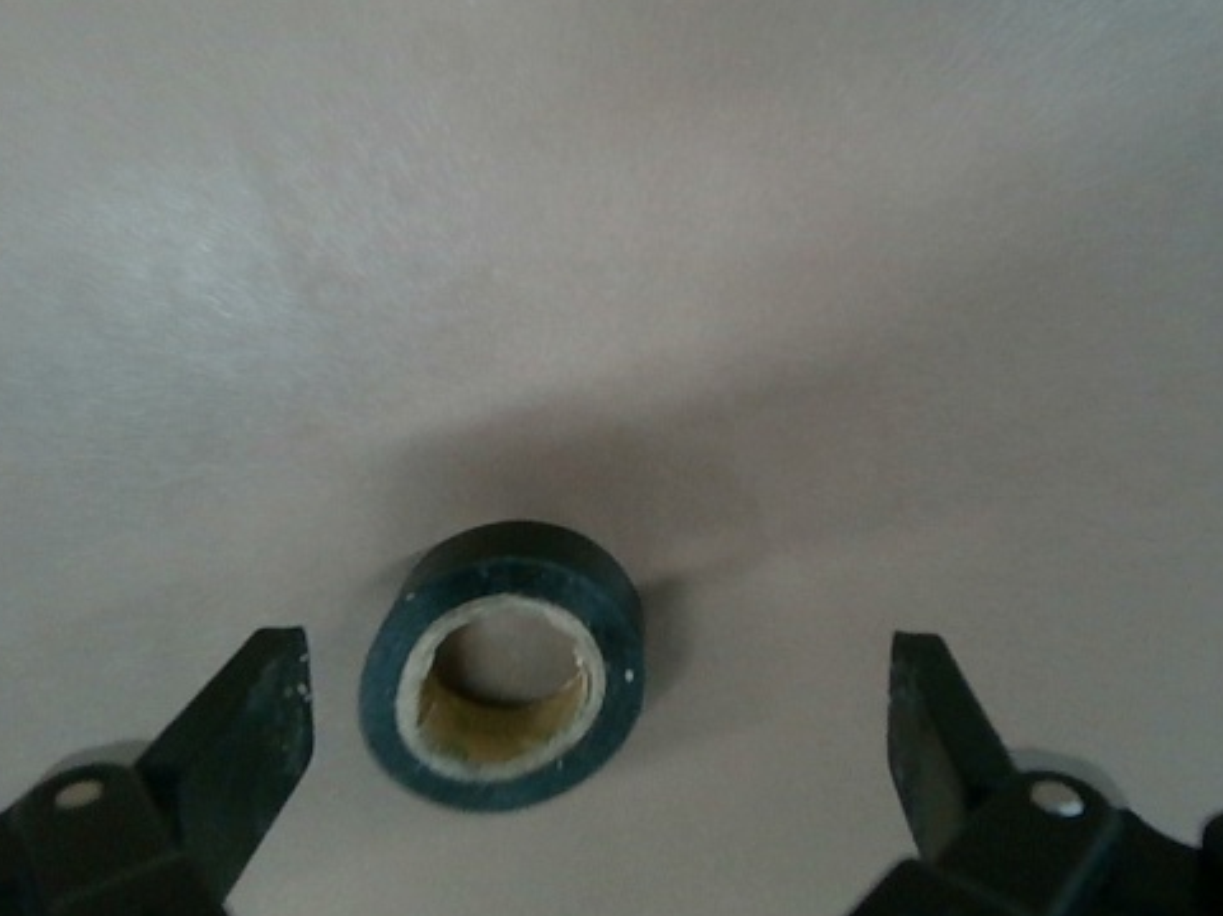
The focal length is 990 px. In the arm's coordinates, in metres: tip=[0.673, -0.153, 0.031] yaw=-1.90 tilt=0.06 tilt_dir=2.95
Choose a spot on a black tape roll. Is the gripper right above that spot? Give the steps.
Black tape roll: at (507, 665)
Going straight down, the gripper lands at: (603, 657)
Offset right in the image: about -0.021 m
Offset up in the image: about -0.010 m
Image right, in the arm's axes = (cos(yaw), sin(yaw)) = (cos(-1.90), sin(-1.90)) = (-0.323, -0.946)
Image up, in the arm's axes = (-sin(yaw), cos(yaw)) = (0.946, -0.323)
Move = offset right * image right + offset up * image up = -0.021 * (-0.323, -0.946) + (-0.010) * (0.946, -0.323) = (-0.003, 0.023) m
Target = tip + move = (0.673, -0.153) + (-0.003, 0.023) = (0.670, -0.130) m
Length of the move = sqrt((-0.003)^2 + 0.023^2) = 0.023 m
Lined up (within 0.02 m)? 0.023 >= 0.02, so no
